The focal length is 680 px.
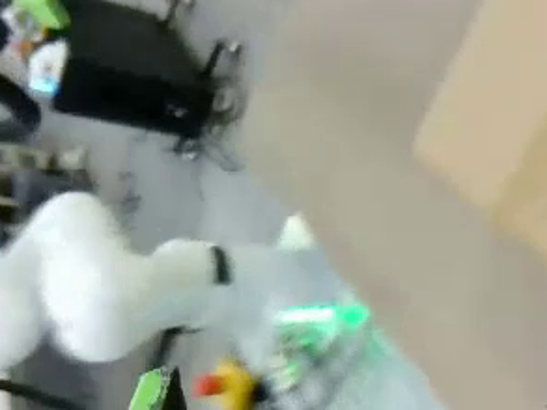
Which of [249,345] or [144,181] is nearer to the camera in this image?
[249,345]

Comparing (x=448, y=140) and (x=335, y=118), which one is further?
(x=335, y=118)

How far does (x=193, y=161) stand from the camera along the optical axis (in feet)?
9.407

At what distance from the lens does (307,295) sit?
89.0 cm

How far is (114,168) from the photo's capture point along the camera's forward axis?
3.707 metres

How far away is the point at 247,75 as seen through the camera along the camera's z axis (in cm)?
263.5

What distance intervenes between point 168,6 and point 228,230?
4.858 feet

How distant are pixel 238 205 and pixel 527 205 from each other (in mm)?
2123

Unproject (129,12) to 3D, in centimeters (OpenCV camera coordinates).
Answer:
(-70.4, -92.8, 315.4)

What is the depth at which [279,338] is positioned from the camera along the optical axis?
887mm

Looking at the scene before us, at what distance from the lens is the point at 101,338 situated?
68.6cm

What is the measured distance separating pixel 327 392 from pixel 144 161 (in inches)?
101.94

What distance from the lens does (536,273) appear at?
506mm

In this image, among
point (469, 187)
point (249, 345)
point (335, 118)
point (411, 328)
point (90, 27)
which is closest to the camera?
point (469, 187)

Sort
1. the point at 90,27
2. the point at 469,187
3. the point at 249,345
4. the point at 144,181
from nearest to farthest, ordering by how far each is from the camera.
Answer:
the point at 469,187
the point at 249,345
the point at 90,27
the point at 144,181

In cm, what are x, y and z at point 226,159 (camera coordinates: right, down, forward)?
(-18.1, -17.6, 261.8)

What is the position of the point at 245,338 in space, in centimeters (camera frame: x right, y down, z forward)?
(-3.9, 17.8, 90.0)

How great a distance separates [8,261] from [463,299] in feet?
1.877

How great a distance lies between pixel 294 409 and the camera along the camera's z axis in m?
0.940

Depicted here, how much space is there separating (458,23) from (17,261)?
23.30 inches

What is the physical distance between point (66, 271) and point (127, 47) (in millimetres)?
2163

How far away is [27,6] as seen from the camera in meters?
0.364

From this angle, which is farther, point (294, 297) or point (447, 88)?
point (294, 297)
